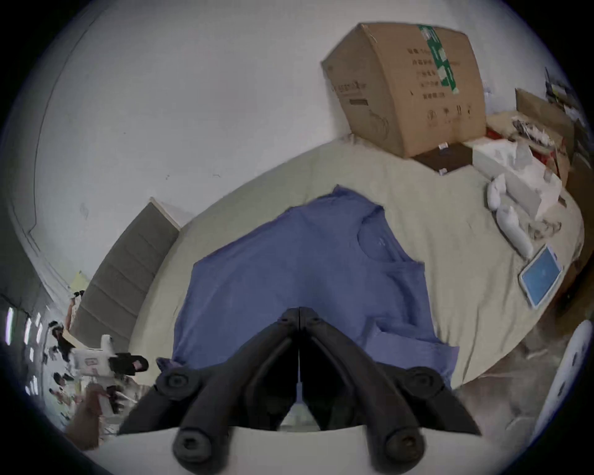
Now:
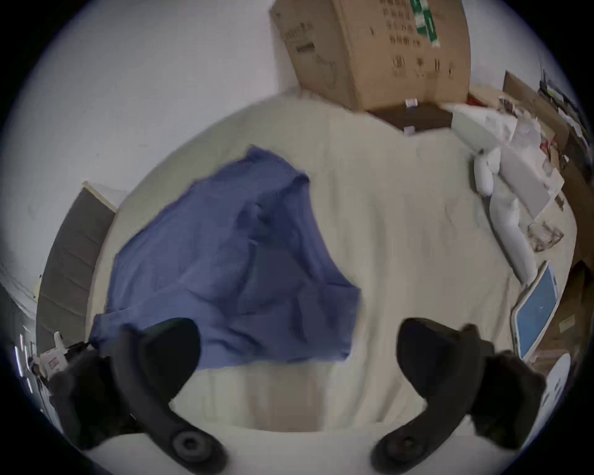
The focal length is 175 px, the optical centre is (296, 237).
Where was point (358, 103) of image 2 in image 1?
[405, 152]
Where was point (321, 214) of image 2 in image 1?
[395, 229]
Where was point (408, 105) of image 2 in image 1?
[441, 148]
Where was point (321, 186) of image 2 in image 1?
[391, 213]
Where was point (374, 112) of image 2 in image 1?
[417, 158]
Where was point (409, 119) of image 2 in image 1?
[442, 159]
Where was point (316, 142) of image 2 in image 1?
[381, 183]
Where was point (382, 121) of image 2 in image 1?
[424, 165]
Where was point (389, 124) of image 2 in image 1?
[428, 167]
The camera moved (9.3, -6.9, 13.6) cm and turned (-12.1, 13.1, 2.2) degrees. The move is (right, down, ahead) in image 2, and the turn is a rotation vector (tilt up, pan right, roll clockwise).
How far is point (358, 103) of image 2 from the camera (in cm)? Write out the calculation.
In image 1: (405, 152)
Lens distortion: too large to triangulate
Depth by eye ≈ 34.5 cm
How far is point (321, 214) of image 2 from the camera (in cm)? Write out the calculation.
In image 1: (395, 229)
Lens distortion: too large to triangulate
Depth by eye ≈ 22.6 cm
